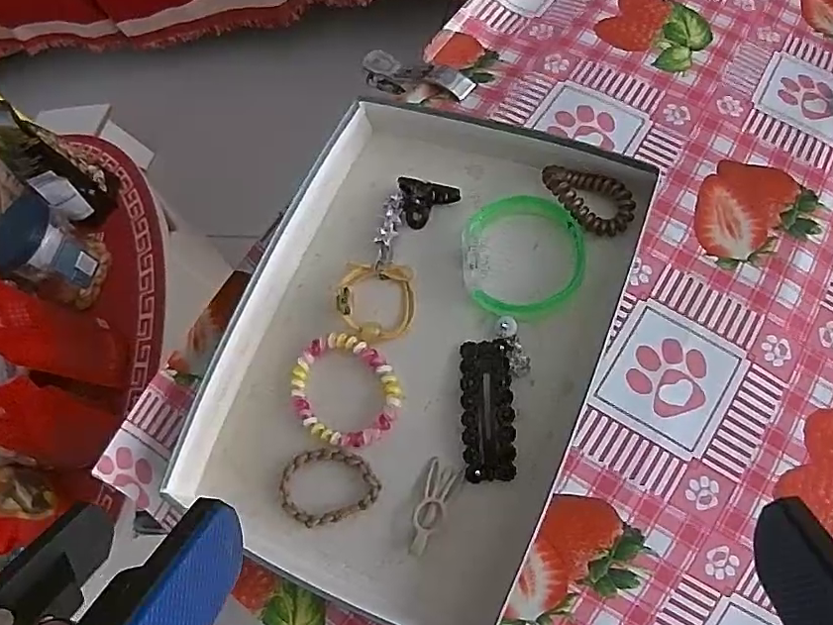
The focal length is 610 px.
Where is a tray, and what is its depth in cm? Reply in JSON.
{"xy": [240, 435], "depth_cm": 35.8}
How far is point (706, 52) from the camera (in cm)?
41.3
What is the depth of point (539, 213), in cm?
37.4
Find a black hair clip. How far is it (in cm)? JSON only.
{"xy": [487, 364], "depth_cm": 34.8}
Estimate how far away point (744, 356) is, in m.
0.338
